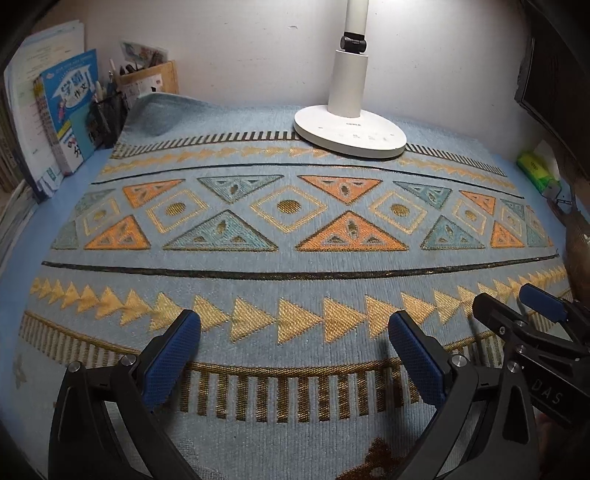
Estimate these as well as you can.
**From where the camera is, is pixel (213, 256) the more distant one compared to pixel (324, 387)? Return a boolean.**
true

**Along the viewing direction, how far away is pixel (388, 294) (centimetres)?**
13.6 cm

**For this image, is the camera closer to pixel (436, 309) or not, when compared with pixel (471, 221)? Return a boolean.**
true

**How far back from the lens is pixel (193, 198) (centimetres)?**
18.8 cm

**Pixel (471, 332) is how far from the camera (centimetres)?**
11.6 cm

